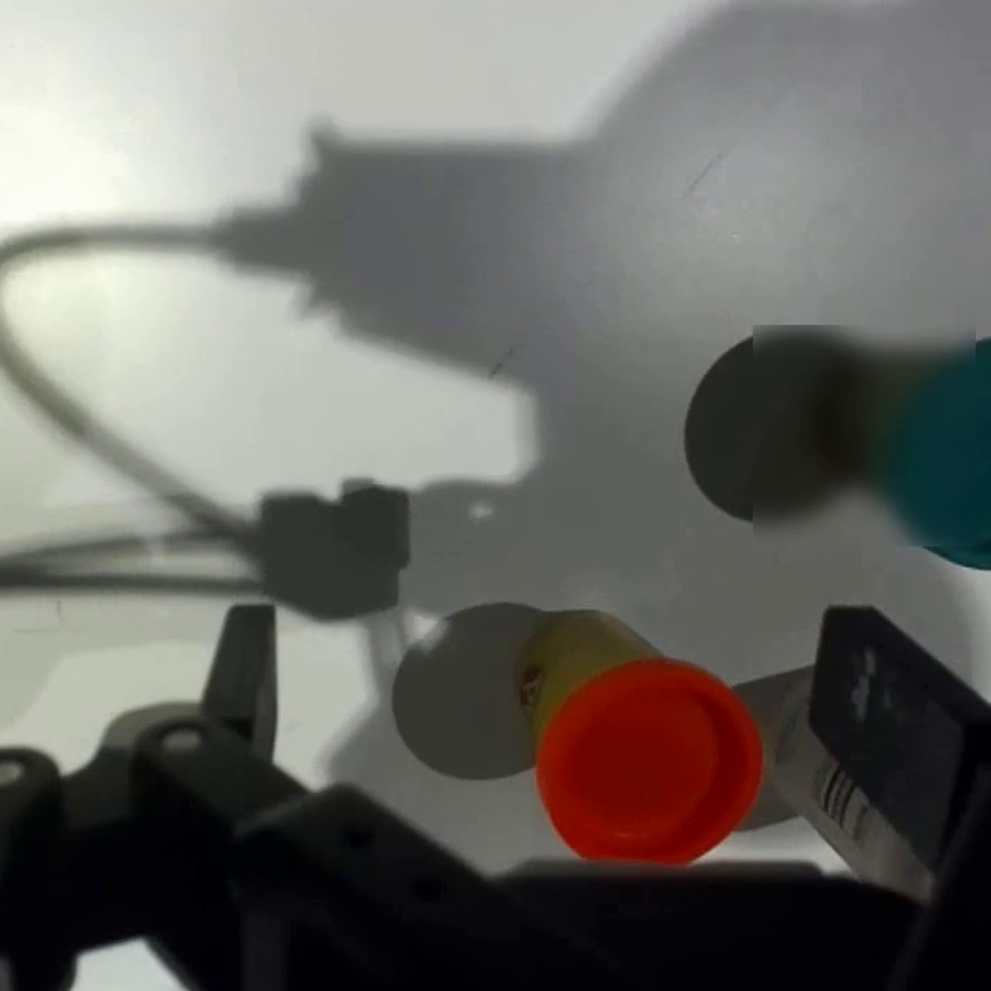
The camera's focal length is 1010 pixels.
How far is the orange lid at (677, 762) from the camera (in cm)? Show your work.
Actual size ≈ 5.1 cm
Edges: (539, 752), (761, 768)
Apparent size = √((761 - 539)² + (768 - 752)²) = 223 px
Distance from the camera = focal length × actual size / apparent size = 1010 × 5.1 / 223 = 23.1 cm
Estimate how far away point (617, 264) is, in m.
0.252
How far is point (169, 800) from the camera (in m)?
0.106
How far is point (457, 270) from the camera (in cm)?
24.8
